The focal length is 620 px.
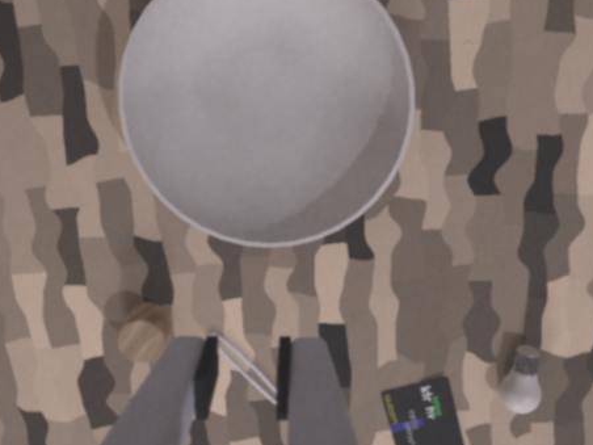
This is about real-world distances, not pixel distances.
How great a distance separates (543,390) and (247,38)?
346 mm

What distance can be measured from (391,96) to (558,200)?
0.147m

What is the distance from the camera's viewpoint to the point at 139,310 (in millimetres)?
452

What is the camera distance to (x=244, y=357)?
475 millimetres

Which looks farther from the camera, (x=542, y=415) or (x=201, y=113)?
(x=542, y=415)

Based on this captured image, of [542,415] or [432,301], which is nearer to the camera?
[432,301]

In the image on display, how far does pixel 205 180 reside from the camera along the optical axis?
0.418 metres

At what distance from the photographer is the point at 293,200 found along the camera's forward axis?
0.422m

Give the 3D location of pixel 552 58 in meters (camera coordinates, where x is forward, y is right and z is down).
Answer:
(0.405, 0.168, -0.107)

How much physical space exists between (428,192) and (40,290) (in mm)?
292

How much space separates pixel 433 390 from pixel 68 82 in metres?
0.348

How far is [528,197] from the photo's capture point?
435mm

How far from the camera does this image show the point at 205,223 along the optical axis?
401 mm

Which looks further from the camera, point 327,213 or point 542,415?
point 542,415

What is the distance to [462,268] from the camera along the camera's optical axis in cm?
45.2

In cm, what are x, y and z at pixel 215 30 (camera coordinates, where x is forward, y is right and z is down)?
(39.5, -5.1, -12.1)

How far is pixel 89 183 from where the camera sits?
0.436 meters
